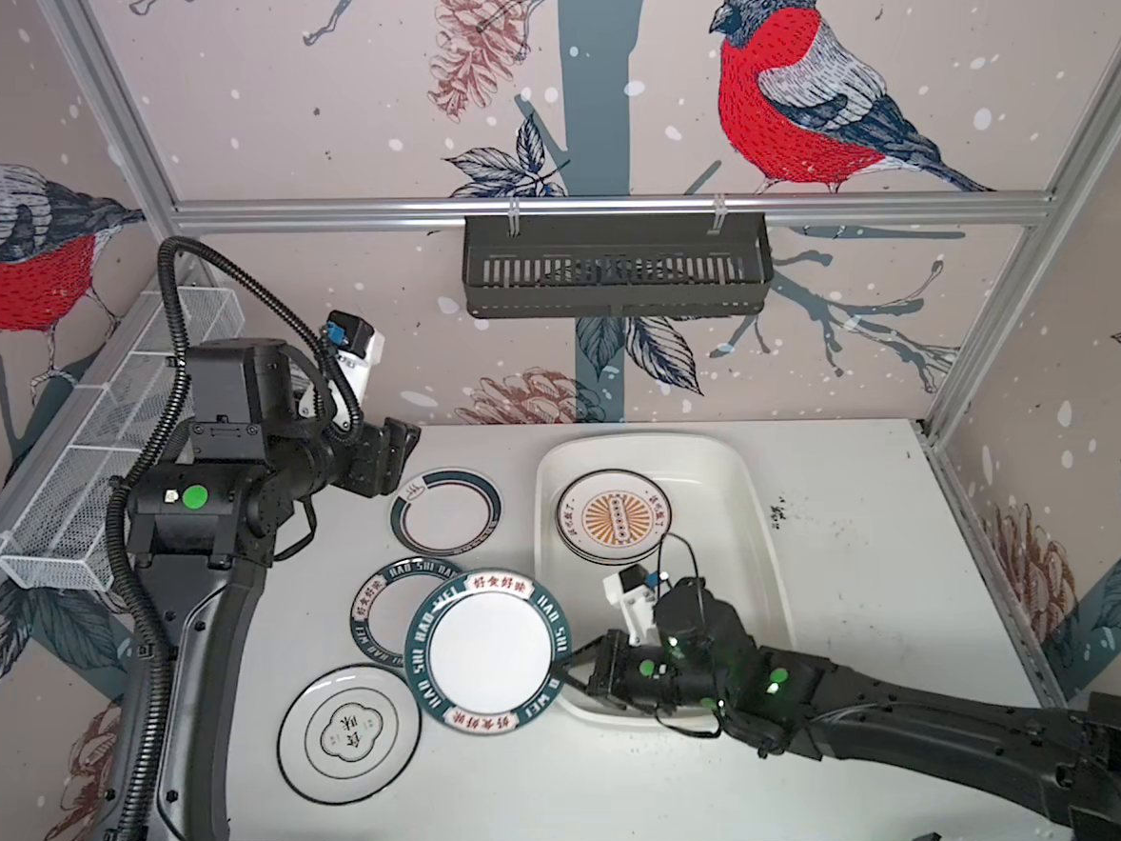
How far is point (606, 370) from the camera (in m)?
1.195
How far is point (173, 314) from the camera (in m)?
0.461
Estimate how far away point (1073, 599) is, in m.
0.929
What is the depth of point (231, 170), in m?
0.912
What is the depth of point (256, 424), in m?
0.471
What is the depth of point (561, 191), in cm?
96.3
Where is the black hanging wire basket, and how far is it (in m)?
(519, 266), 0.958 m
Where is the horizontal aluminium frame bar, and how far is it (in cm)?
(312, 215), 90.1 cm
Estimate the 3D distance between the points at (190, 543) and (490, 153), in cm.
70.5
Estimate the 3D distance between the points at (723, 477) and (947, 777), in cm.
64.6
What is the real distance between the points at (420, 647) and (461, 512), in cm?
39.1
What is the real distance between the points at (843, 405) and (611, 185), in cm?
57.9
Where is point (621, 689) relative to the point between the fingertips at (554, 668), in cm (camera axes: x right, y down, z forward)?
6.8, 0.0, -8.0
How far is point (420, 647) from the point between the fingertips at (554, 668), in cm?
14.8
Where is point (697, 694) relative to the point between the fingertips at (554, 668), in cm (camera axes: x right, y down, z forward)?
13.5, -0.4, -11.1
